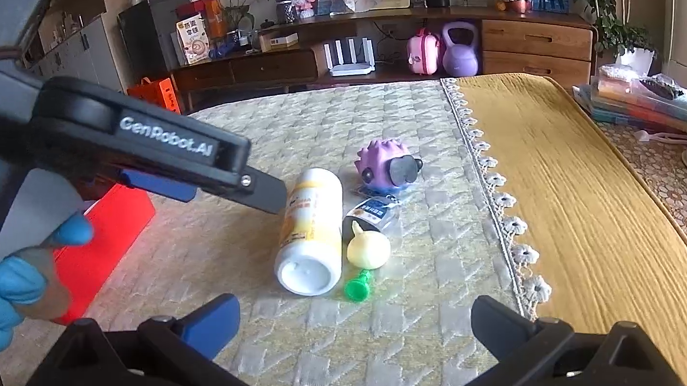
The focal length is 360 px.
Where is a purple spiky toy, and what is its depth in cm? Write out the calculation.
Location: (385, 165)
Endpoints: (370, 142), (404, 187)
Size in the image = sqrt((404 - 370)**2 + (187 - 142)**2) = 56 px
Physical size ~ 5.2 cm
Depth = focal length * physical size / size in the image = 360 * 5.2 / 56 = 33.4 cm
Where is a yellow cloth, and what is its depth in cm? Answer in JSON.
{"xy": [615, 255], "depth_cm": 23.3}
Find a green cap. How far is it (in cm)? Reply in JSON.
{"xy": [358, 288], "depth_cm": 23.9}
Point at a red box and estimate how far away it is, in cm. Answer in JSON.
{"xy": [122, 213], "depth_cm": 32.4}
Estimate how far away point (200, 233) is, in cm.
33.4
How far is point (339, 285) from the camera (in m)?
0.26
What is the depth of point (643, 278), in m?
0.21
